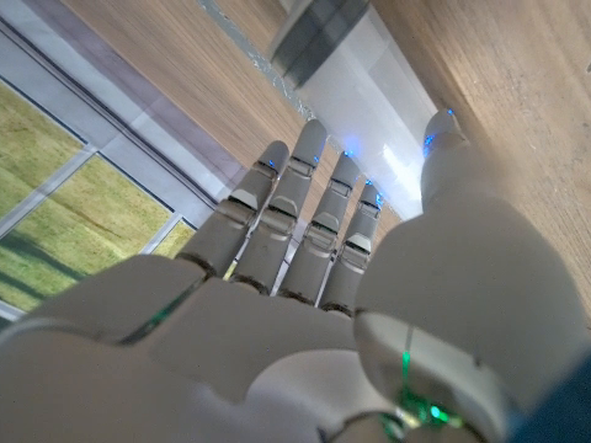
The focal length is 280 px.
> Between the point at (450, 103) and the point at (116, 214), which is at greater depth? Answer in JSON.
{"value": "point at (116, 214)"}
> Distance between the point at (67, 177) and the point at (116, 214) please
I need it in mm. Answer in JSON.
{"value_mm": 67}
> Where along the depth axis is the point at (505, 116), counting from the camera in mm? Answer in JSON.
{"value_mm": 146}
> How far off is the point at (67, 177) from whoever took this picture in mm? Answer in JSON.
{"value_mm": 407}
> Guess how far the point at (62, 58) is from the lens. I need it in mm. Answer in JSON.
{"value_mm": 417}
